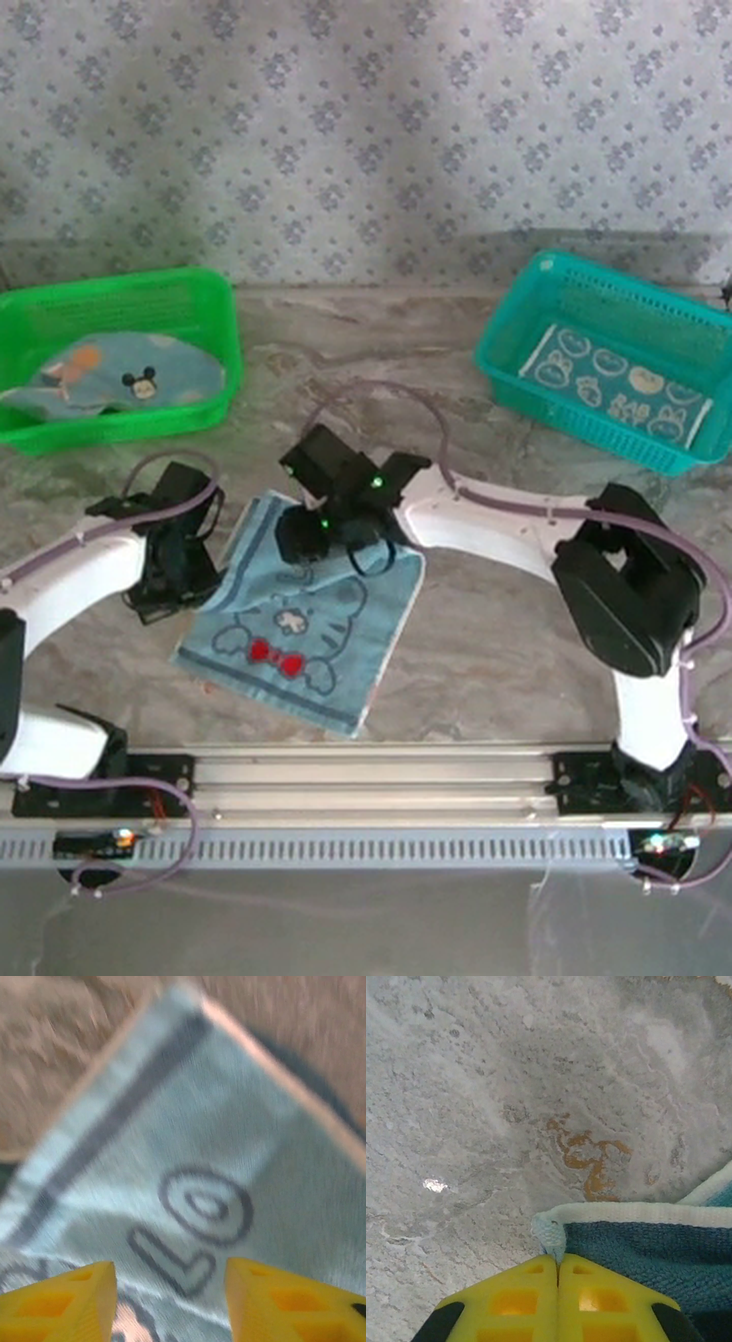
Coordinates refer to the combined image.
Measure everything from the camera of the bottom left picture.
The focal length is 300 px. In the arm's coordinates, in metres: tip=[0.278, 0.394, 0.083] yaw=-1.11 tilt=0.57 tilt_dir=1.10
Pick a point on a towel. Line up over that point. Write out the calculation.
Towel: at (228, 1168)
Going straight down, the gripper lands at: (210, 1233)
Error right in the picture ≈ 0.010 m
Error up in the picture ≈ 0.032 m
Picture right, in the arm's axes = (cos(yaw), sin(yaw)) = (cos(-1.11), sin(-1.11)) = (0.445, -0.896)
Picture up, in the arm's axes = (-sin(yaw), cos(yaw)) = (0.896, 0.445)
Move = error right × picture right + error up × picture up = 0.010 × (0.445, -0.896) + 0.032 × (0.896, 0.445) = (0.033, 0.005) m
New position = tip + move = (0.278, 0.394) + (0.033, 0.005) = (0.311, 0.399) m
Length of the move = √(0.033² + 0.005²) = 0.033 m
Already lined up (within 0.02 m)? 0.033 ≥ 0.02, so no
